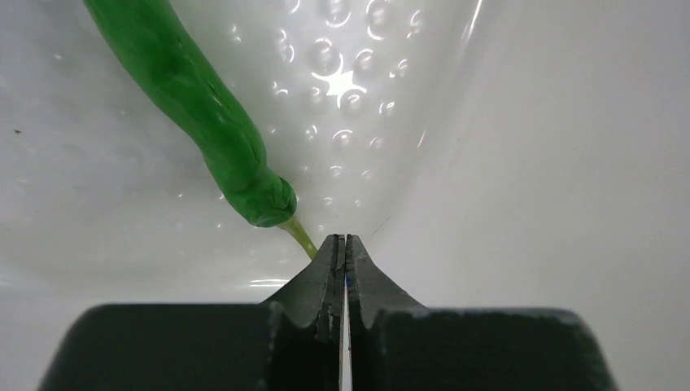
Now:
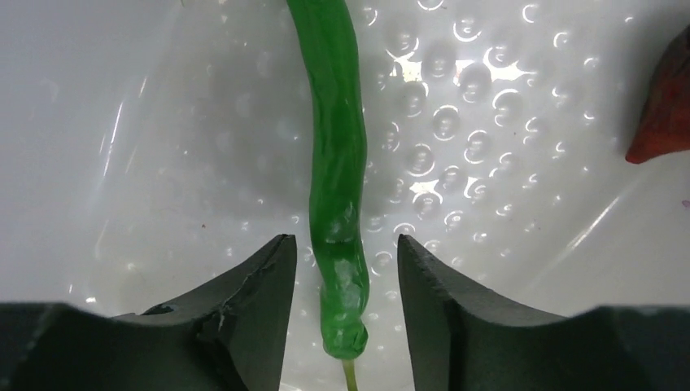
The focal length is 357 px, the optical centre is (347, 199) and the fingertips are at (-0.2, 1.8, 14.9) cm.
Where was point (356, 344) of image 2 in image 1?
[279, 202]
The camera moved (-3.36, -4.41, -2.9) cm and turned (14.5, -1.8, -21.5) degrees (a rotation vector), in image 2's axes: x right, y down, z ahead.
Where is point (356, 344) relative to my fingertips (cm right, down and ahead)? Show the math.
In image 1: (279, 202)
Lens distortion: small
With the camera's turn undone = (279, 202) rotated by (-14.5, 1.8, 21.5) degrees = (275, 268)
Disparity in x = 275 − 356 = -81 px
Pixels from centre = 275 − 347 = -72 px
Depth = (focal length × move right − pixels from centre × move ahead) / disparity = (357 × (-3.36) − (-72) × (-2.9)) / (-81) = (-1199.52 − 208.8) / (-81) = -1408.32 / (-81) = 17.4 cm
Right of the camera = (x − centre x) × depth / focal length = (356 − 347) × 17.4 / 357 = 0.4 cm
Down from the camera = (y − centre y) × depth / focal length = (344 − 199) × 17.4 / 357 = 7.1 cm
From the fingertips = (right, down, depth) − fingertips = (0.4, 7.1, 17.4) − (-0.2, 1.8, 14.9) = (0.6, 5.3, 2.5) cm
Between the fingers? no
